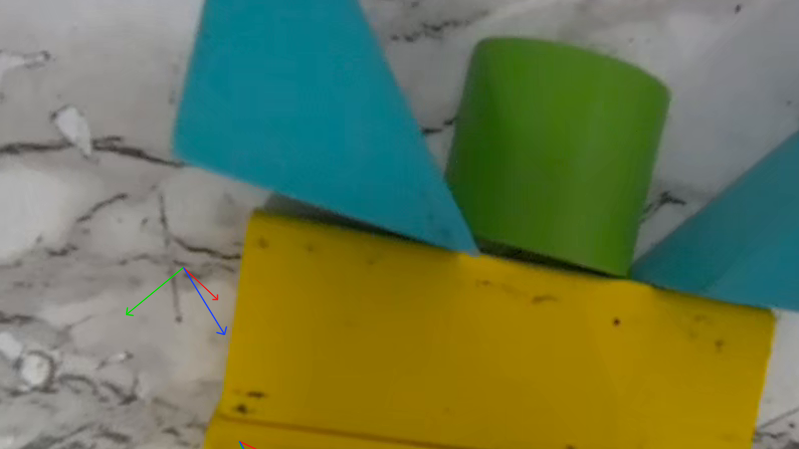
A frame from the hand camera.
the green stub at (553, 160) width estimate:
3 centimetres.
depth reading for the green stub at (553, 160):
11 centimetres.
